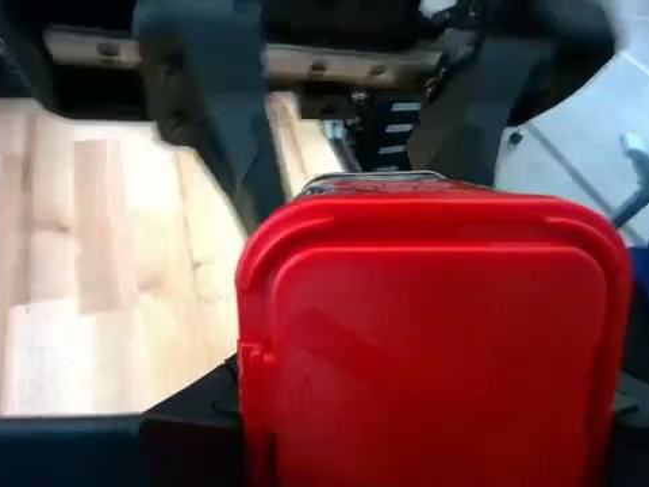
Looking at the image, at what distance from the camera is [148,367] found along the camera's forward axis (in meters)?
0.330

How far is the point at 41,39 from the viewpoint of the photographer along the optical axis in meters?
0.126

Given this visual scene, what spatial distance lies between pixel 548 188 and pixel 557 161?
0.275 meters

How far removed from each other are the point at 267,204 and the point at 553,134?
264.2cm

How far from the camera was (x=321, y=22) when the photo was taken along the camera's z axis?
0.440 ft

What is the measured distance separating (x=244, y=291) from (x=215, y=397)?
1.9 centimetres

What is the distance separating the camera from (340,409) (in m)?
0.054

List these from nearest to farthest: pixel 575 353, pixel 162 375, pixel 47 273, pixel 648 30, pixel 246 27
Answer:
pixel 575 353 < pixel 246 27 < pixel 162 375 < pixel 47 273 < pixel 648 30

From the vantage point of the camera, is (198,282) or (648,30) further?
(648,30)

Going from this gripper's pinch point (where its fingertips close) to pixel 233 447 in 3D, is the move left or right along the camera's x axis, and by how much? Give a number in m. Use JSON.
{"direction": "left", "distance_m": 0.030}

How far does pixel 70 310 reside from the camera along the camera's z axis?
35.1cm

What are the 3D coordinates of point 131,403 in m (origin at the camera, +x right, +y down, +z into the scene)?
(-0.133, 0.111, 0.312)

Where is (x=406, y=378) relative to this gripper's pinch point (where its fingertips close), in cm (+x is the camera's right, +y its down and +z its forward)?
(-0.9, -0.4, -5.5)

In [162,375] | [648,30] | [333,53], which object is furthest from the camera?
[648,30]

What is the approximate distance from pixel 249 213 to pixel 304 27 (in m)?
0.063

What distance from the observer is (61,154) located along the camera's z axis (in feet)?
1.516

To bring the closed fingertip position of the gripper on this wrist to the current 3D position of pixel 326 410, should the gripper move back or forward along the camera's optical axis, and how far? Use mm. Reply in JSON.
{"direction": "back", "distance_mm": 53}

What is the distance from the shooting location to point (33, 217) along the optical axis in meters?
0.406

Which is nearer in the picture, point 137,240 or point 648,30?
point 137,240

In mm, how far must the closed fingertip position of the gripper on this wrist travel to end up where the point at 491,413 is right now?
55

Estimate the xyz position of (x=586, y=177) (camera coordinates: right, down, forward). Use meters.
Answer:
(1.327, -0.333, 2.116)

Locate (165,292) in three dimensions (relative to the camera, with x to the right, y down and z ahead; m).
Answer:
(-0.131, 0.041, 0.374)

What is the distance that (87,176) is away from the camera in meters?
0.448

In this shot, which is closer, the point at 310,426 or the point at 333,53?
the point at 310,426

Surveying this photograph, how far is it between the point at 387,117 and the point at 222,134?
1.986 ft

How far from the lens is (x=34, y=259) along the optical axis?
1.238 feet

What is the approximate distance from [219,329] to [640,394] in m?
0.329
